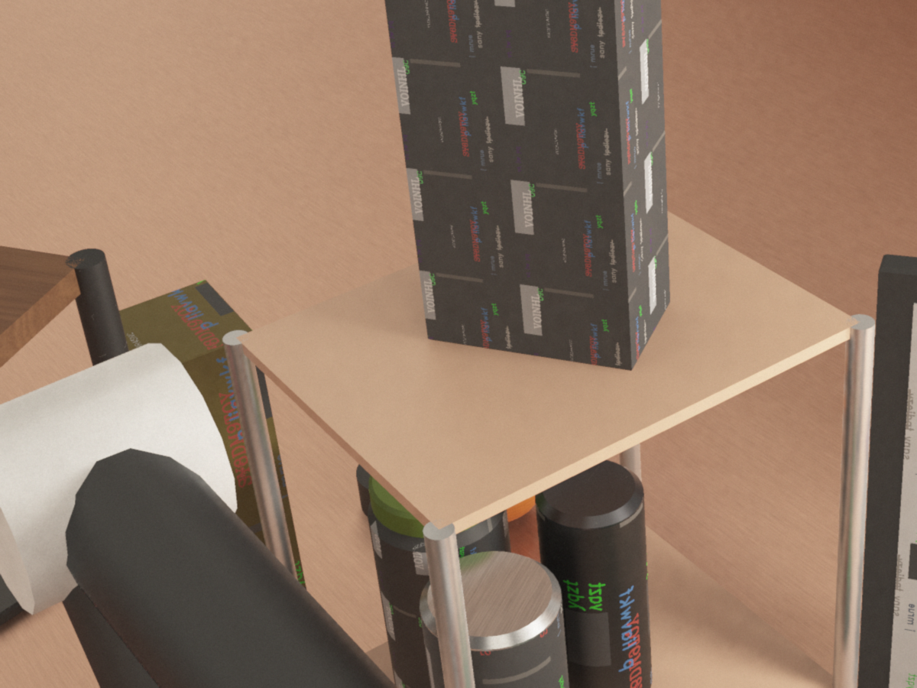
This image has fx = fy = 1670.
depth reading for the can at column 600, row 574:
80.6 centimeters
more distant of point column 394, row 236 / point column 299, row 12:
Point column 299, row 12
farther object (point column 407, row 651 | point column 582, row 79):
Point column 407, row 651
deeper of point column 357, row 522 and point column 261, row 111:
Point column 261, row 111
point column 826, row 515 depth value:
98.8 centimeters
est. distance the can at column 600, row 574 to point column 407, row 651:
11.2 centimeters
